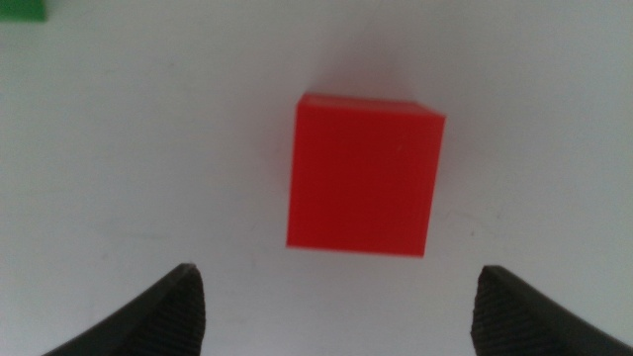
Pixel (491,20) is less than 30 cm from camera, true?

Yep.

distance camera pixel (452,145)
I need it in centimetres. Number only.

20.1

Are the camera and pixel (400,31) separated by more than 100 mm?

Yep.

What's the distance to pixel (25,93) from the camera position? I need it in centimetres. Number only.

19.4

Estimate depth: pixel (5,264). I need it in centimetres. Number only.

21.5

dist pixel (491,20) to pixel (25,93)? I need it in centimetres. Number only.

20.1

